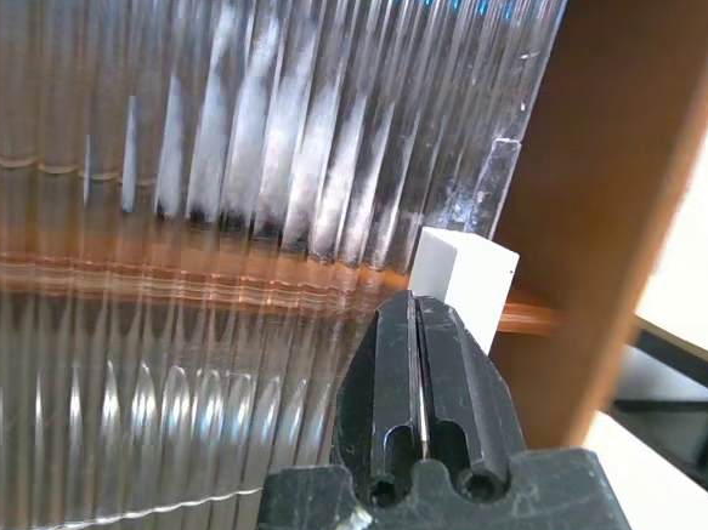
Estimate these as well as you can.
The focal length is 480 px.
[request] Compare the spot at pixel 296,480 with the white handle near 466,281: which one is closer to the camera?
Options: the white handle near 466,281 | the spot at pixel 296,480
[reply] the spot at pixel 296,480
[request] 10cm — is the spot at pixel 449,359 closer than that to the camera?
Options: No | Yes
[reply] Yes
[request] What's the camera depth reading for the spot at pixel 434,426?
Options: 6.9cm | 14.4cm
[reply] 6.9cm
